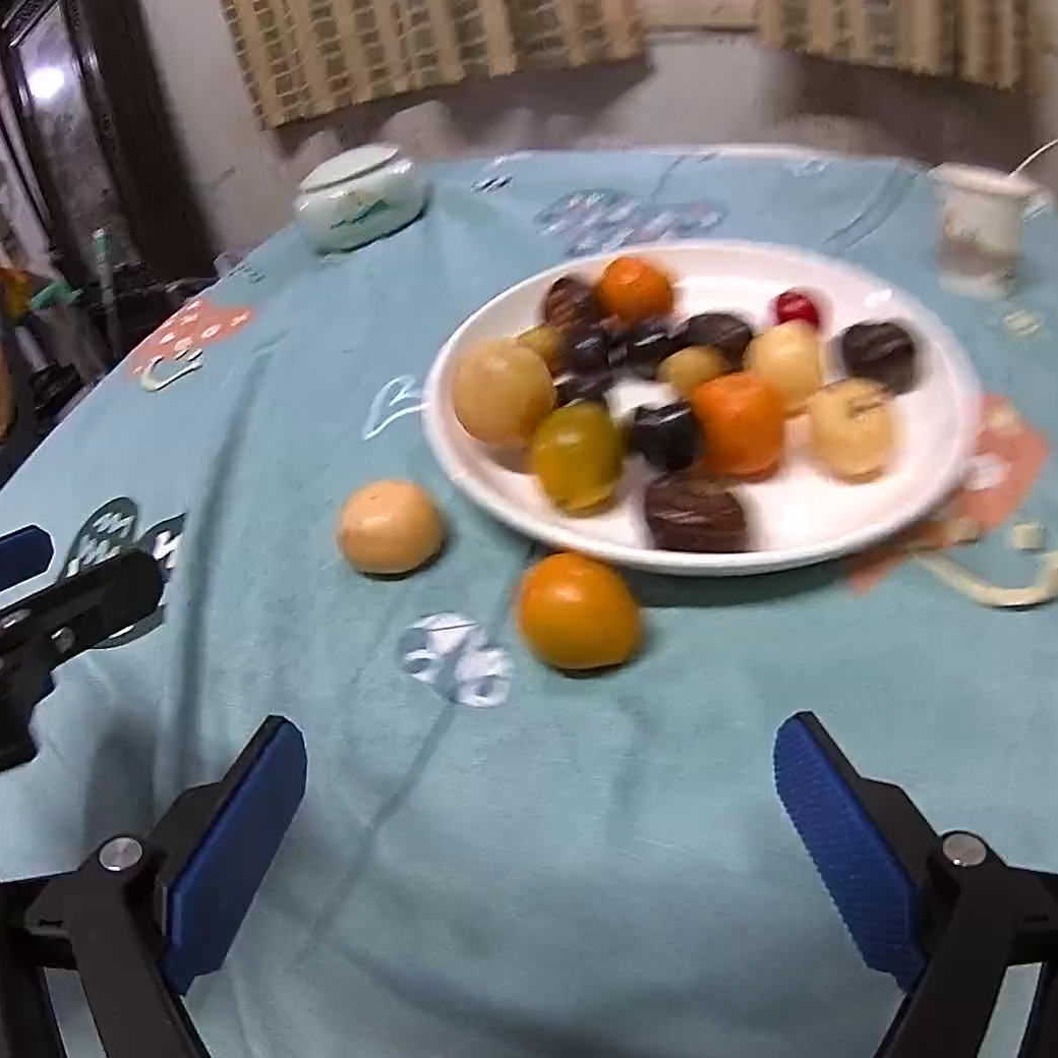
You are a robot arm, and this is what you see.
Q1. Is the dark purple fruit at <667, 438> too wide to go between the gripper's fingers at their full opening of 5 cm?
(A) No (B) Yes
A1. A

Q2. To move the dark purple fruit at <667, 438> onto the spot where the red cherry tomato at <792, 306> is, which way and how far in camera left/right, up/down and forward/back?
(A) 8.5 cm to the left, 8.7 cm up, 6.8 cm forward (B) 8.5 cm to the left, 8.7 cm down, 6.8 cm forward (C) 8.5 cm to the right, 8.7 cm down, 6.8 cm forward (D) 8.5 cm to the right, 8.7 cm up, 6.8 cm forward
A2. D

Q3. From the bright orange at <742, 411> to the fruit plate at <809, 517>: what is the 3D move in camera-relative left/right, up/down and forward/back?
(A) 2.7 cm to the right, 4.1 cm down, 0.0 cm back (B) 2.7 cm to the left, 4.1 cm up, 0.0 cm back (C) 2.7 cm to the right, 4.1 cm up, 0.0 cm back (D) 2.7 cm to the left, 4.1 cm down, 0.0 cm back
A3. A

